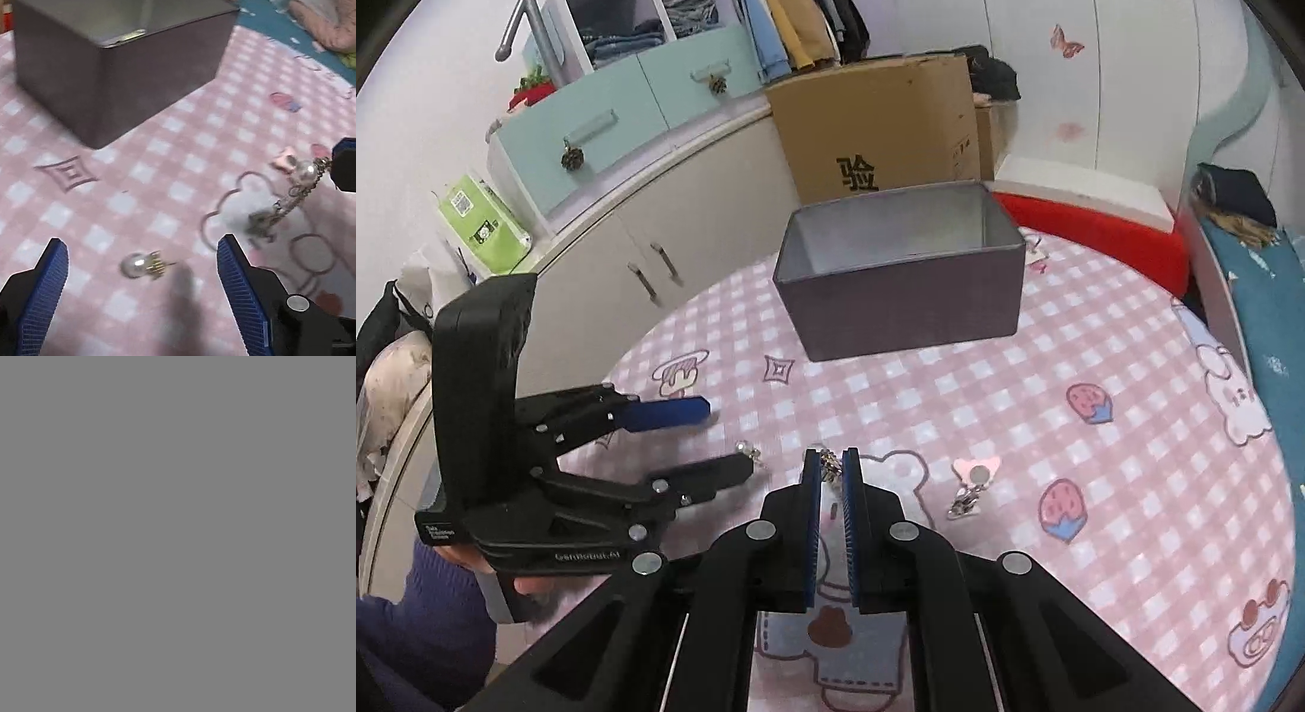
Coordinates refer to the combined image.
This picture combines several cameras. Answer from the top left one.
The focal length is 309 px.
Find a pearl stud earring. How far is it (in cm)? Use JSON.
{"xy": [142, 266], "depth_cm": 14.1}
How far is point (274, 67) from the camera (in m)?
0.29
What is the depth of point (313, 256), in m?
0.16
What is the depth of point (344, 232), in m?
0.17
